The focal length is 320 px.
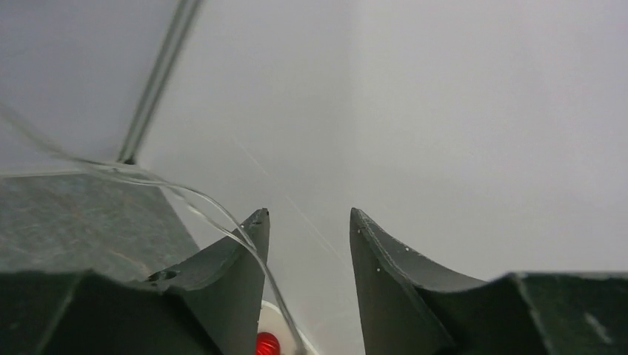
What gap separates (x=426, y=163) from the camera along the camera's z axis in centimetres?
41.0

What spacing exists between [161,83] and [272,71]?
0.282 metres

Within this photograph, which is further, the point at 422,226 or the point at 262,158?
the point at 262,158

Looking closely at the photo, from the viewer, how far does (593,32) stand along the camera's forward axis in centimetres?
31.6

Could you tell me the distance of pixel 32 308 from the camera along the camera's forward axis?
3.2 cm

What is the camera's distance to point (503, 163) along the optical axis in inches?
14.37

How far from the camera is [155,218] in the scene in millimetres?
642

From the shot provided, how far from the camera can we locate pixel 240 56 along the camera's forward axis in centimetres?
55.7

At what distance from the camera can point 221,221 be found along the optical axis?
0.617 meters

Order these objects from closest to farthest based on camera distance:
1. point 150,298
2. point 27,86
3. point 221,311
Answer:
1. point 150,298
2. point 221,311
3. point 27,86

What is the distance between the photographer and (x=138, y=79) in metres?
0.642

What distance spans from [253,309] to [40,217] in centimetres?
58.8

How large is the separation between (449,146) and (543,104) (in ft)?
0.340

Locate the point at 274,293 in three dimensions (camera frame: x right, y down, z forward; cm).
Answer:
(-6.7, 20.1, 56.1)

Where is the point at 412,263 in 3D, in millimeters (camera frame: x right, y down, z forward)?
(26, 22, 84)

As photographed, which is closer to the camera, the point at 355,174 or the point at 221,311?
the point at 221,311

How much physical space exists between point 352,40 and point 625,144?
32.8cm
